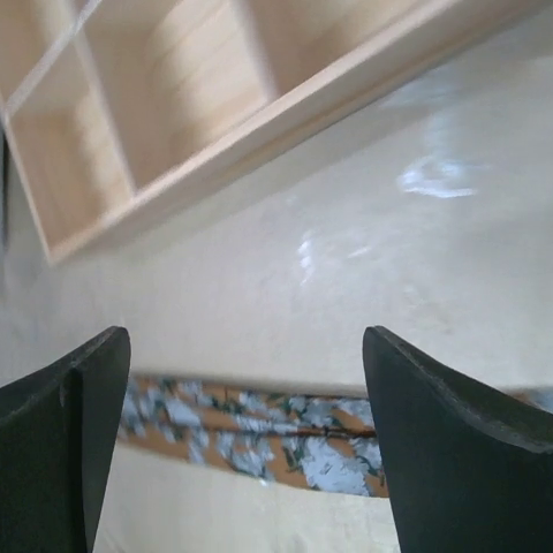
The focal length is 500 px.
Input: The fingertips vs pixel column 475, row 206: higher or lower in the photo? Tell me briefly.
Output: The fingertips are lower in the photo.
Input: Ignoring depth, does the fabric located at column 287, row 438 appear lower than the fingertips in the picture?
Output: yes
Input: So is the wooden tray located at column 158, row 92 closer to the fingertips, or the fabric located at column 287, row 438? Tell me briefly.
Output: closer: the fabric
